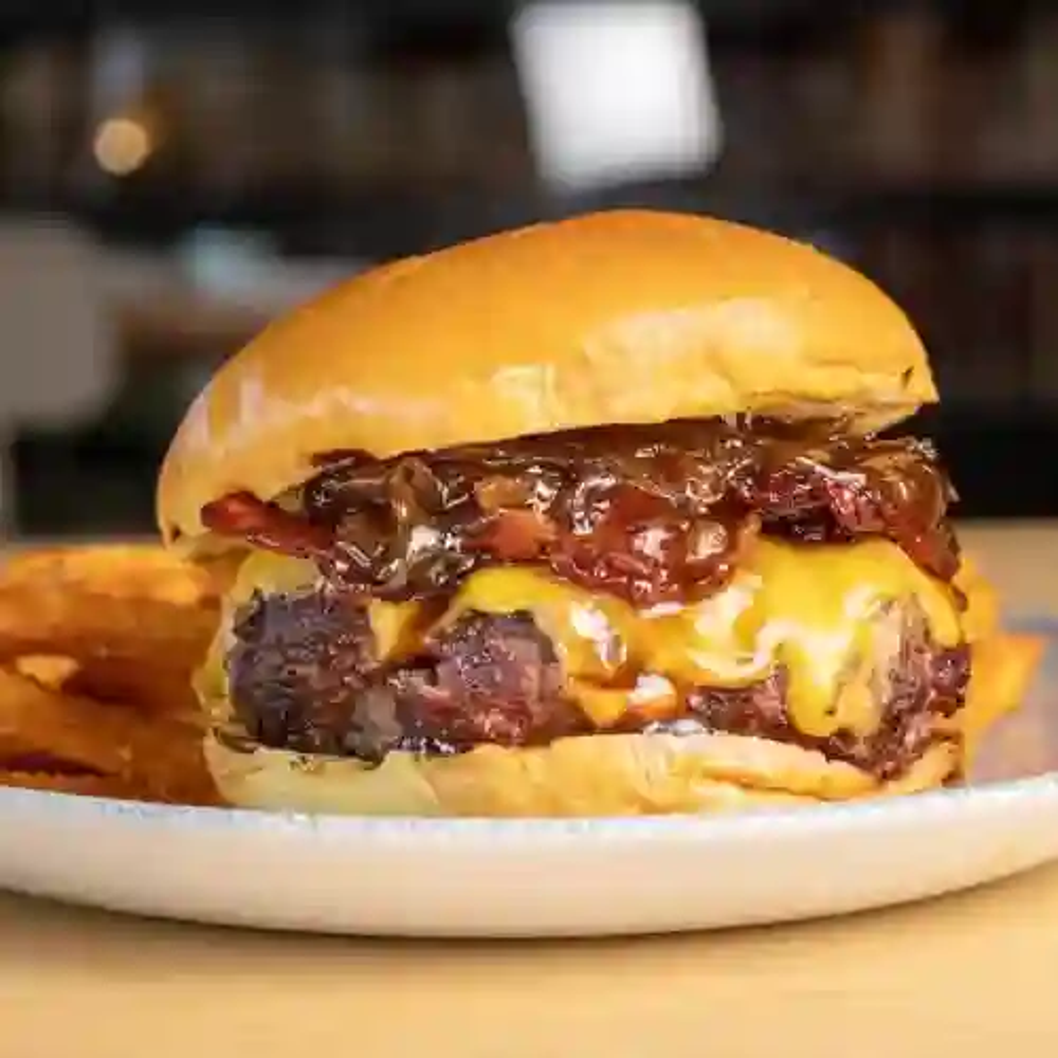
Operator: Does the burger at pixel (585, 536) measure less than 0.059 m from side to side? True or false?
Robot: false
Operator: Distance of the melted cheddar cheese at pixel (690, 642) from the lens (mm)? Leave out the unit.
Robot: 487
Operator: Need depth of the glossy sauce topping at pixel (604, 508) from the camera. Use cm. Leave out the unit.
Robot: 48.7
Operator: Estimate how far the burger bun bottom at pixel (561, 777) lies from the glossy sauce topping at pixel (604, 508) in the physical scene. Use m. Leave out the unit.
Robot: 0.040
